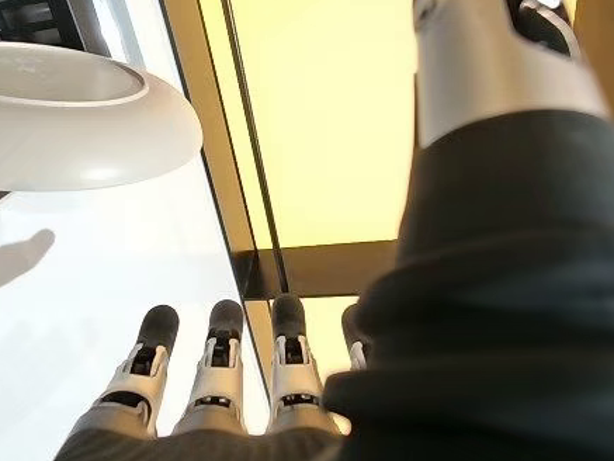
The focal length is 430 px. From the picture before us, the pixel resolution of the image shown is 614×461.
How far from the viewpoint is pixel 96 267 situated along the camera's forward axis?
0.942 ft

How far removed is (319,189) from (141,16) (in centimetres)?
29.7

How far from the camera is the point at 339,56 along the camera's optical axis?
0.47 meters

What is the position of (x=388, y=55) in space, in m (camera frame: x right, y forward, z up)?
(0.087, 0.468, 0.190)

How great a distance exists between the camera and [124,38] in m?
0.36

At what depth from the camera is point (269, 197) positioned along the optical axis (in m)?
0.58

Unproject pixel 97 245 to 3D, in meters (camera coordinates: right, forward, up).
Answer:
(-0.148, 0.291, -0.010)

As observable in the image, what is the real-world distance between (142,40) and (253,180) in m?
0.24

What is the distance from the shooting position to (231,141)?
21.10 inches

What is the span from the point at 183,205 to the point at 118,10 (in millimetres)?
189

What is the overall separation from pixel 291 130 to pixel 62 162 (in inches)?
14.42

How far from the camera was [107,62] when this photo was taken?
285 millimetres

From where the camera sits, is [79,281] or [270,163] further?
[270,163]

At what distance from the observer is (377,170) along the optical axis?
551 millimetres

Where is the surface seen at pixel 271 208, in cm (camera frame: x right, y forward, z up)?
(-4.9, 59.2, 3.1)

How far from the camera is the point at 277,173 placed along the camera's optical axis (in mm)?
559

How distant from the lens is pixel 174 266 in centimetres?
40.5

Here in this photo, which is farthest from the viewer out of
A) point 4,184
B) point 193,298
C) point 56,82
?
point 193,298

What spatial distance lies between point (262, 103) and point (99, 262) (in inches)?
11.47

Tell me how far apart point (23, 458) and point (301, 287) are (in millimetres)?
422

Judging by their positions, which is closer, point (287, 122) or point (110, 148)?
point (110, 148)

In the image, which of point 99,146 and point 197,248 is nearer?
point 99,146

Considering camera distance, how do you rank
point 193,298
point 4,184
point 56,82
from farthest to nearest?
point 193,298
point 56,82
point 4,184
